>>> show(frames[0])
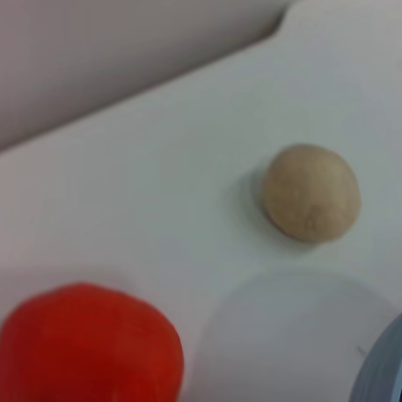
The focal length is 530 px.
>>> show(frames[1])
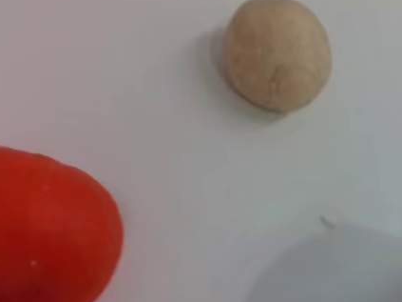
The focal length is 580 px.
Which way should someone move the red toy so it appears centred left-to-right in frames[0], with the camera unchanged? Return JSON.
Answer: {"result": "right"}
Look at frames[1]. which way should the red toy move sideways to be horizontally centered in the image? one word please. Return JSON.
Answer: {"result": "right"}
